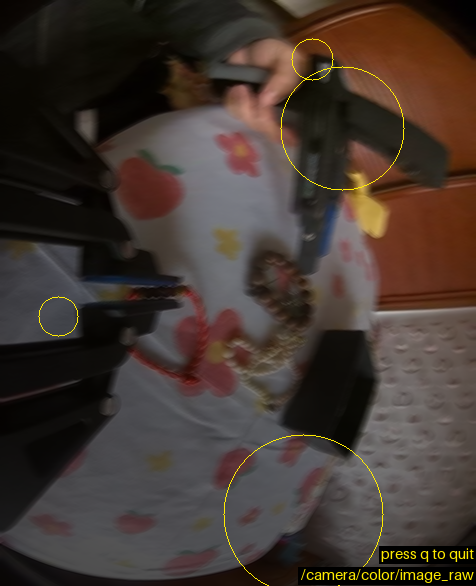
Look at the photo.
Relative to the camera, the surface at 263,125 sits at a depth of 14.7 cm.
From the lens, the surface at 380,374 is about 163.9 cm away.
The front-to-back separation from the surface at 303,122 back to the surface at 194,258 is 4.8 cm.
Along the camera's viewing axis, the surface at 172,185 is 14.2 cm out.
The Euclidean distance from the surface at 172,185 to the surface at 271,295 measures 11.2 cm.
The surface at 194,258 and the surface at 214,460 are 16.1 cm apart.
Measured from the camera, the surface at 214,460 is 14.7 cm away.
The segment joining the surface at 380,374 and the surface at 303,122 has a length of 222.3 cm.
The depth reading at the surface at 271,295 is 17.7 cm.
